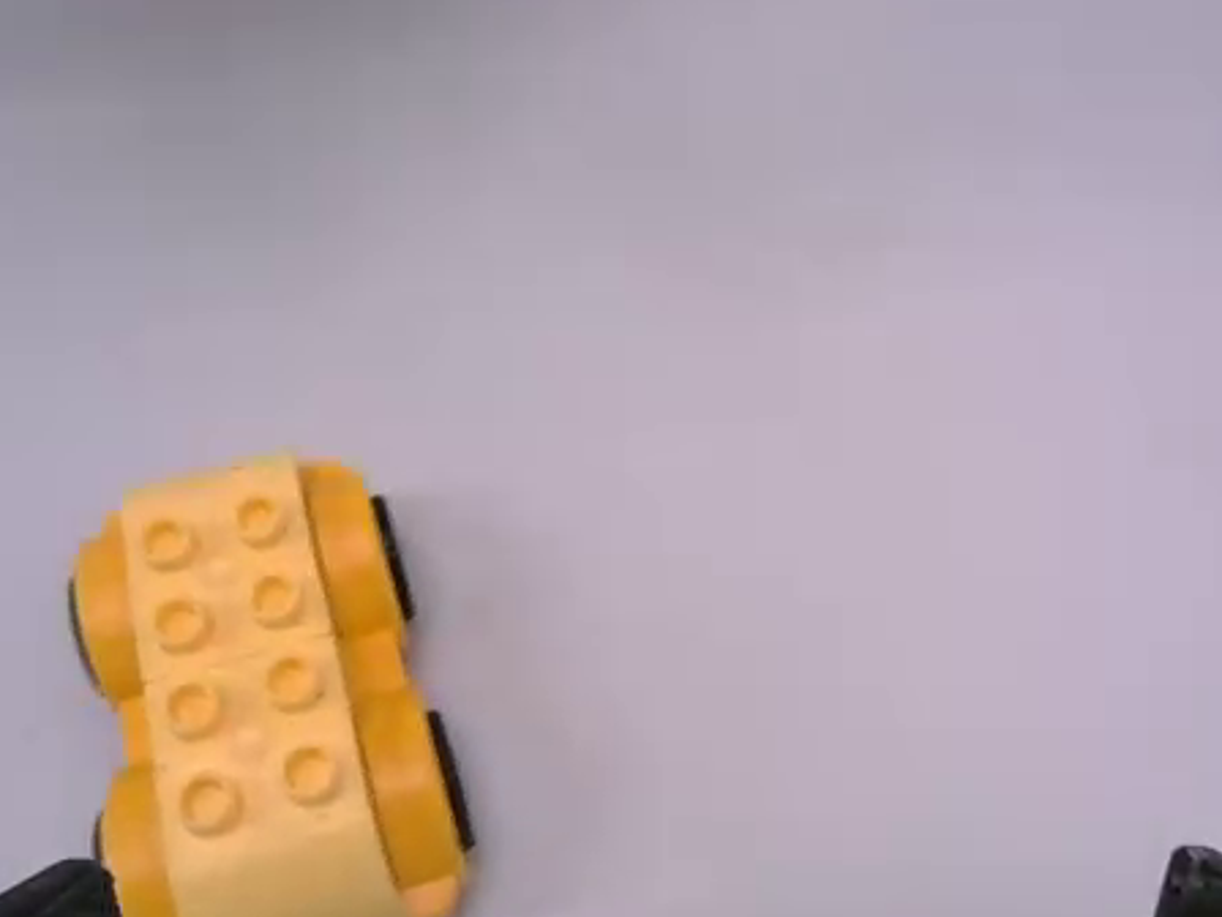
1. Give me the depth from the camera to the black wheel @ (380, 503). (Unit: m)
0.218 m
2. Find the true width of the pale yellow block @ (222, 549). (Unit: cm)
3.1 cm
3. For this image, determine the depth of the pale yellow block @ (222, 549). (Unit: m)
0.189 m
